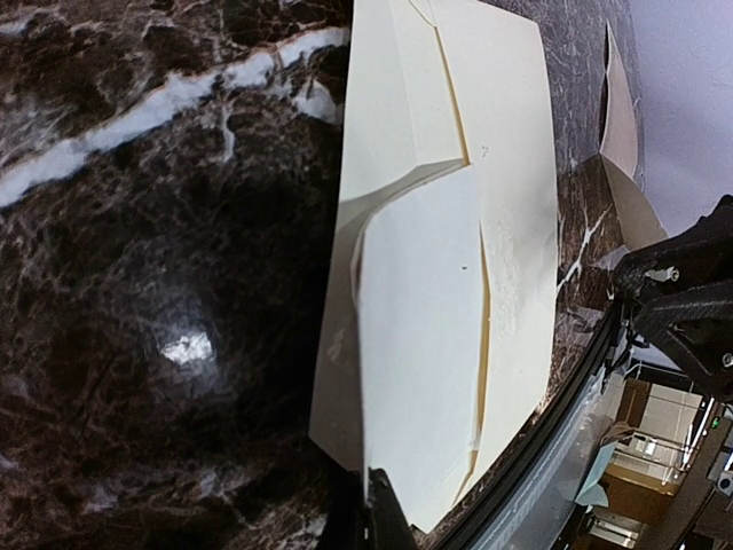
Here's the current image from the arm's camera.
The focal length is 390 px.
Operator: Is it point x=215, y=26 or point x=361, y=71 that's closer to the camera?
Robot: point x=215, y=26
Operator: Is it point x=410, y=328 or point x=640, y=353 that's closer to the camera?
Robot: point x=410, y=328
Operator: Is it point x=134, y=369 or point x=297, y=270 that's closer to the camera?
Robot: point x=134, y=369
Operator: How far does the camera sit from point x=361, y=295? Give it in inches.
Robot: roughly 3.8 inches
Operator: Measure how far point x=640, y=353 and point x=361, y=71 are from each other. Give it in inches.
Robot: roughly 33.3 inches
